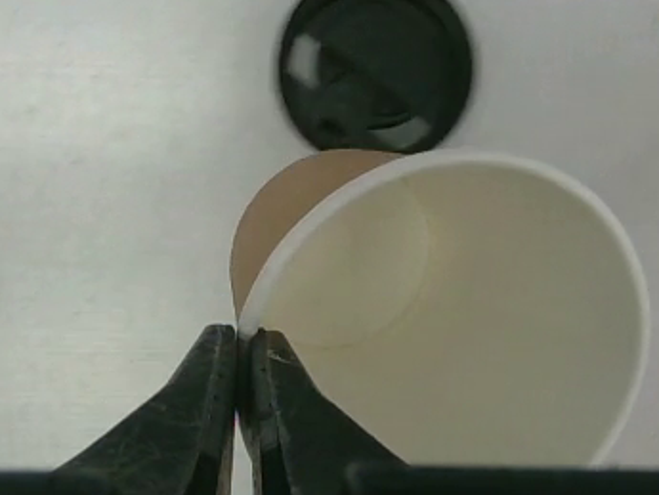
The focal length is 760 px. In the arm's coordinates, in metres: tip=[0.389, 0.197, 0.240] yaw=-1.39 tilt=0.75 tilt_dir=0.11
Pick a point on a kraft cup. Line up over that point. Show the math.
Kraft cup: pixel (457, 293)
Going straight down, the gripper lands at: (215, 228)
Gap right in the picture ≈ 0.064 m
Gap up in the picture ≈ -0.001 m
Picture right, in the arm's axes = (cos(yaw), sin(yaw)) = (cos(-1.39), sin(-1.39)) = (0.180, -0.984)
Picture up, in the arm's axes = (-sin(yaw), cos(yaw)) = (0.984, 0.180)
Move = gap right × picture right + gap up × picture up = 0.064 × (0.180, -0.984) + (-0.001) × (0.984, 0.180) = (0.011, -0.063) m
Goal = tip + move = (0.389, 0.197) + (0.011, -0.063) = (0.400, 0.134) m
Length of the move = √(0.011² + (-0.063)²) = 0.064 m
Lined up before moving (within 0.02 m)? 0.064 ≥ 0.02, so no
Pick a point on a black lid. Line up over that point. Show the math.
Black lid: pixel (377, 48)
Going straight down, the gripper lands at: (215, 228)
Gap right in the picture ≈ 0.075 m
Gap up in the picture ≈ 0.088 m
Picture right, in the arm's axes = (cos(yaw), sin(yaw)) = (cos(-1.39), sin(-1.39)) = (0.180, -0.984)
Picture up, in the arm's axes = (-sin(yaw), cos(yaw)) = (0.984, 0.180)
Move = gap right × picture right + gap up × picture up = 0.075 × (0.180, -0.984) + 0.088 × (0.984, 0.180) = (0.100, -0.058) m
Goal = tip + move = (0.389, 0.197) + (0.100, -0.058) = (0.489, 0.139) m
Length of the move = √(0.100² + (-0.058)²) = 0.116 m
Lined up before moving (within 0.02 m)? 0.116 ≥ 0.02, so no
